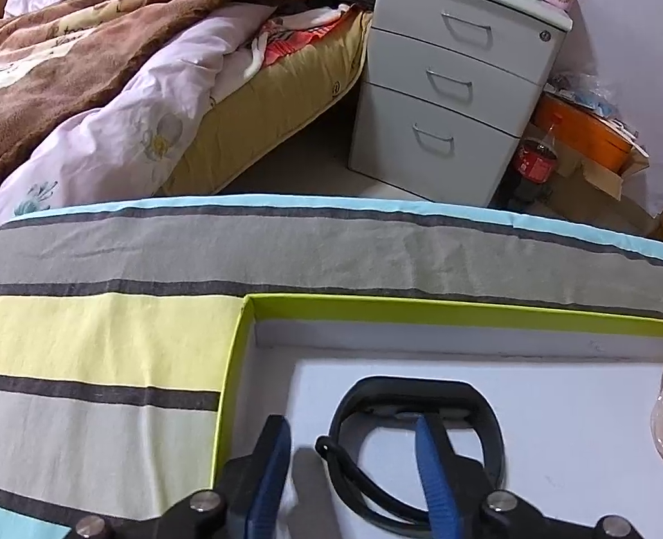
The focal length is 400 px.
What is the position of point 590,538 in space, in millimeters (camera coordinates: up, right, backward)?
(-53, 53, -54)

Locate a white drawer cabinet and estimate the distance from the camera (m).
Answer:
(454, 74), 0.740 m

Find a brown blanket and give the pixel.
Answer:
(4,74)

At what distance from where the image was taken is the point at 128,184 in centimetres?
37.2

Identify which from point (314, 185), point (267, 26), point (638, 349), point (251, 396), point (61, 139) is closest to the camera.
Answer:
point (251, 396)

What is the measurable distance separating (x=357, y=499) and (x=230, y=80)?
0.597m

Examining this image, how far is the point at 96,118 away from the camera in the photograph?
1.155 feet

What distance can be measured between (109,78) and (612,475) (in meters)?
0.645

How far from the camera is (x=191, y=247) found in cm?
18.3

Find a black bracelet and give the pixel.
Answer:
(415,396)

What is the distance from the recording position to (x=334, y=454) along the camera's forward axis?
120 mm

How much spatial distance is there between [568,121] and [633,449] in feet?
3.267

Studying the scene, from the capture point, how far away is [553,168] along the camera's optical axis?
87.4 cm

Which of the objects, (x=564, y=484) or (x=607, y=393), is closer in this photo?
(x=564, y=484)

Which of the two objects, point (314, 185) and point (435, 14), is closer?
point (435, 14)

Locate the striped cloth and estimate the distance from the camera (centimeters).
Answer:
[100, 332], 15.0 centimeters

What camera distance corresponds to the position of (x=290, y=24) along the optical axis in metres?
0.685

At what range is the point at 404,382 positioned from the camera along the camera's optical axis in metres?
0.130

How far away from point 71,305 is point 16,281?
4.9cm

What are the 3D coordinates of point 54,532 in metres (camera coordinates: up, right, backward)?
(-0.091, -0.106, -0.094)

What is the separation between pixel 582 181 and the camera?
928 mm
